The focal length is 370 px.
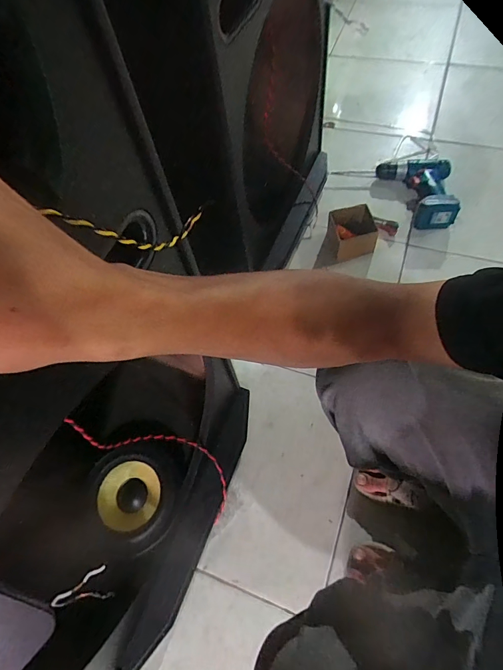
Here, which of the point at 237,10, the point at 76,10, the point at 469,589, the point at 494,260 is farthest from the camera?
the point at 494,260

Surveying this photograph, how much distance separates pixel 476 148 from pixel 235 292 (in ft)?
3.82

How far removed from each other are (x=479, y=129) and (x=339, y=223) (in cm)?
57.3

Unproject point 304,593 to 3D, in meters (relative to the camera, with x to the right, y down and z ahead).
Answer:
(0.085, 0.416, 0.597)

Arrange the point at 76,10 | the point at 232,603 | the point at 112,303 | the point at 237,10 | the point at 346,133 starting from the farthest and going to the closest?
the point at 346,133 → the point at 232,603 → the point at 237,10 → the point at 76,10 → the point at 112,303

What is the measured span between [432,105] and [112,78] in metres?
1.38

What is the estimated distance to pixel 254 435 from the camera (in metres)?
0.71

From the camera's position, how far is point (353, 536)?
0.62m

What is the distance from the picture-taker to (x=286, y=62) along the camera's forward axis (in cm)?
82.1

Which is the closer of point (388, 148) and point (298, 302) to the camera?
point (298, 302)

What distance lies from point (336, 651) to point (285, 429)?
1.479 ft

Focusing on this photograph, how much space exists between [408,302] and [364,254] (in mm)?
633

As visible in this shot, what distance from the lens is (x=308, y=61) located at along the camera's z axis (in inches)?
33.44

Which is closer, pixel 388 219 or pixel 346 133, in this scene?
pixel 388 219

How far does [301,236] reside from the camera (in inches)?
37.29

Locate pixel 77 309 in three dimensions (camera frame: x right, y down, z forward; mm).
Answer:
(-68, -10, 145)

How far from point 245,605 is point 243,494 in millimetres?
166

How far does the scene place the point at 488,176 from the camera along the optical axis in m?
0.99

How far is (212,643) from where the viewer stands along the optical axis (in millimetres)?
587

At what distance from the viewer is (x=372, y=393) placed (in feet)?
1.14

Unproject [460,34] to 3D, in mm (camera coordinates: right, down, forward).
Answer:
(714, -1028, 1270)

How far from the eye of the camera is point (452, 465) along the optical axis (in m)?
0.38

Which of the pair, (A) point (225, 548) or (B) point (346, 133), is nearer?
(A) point (225, 548)
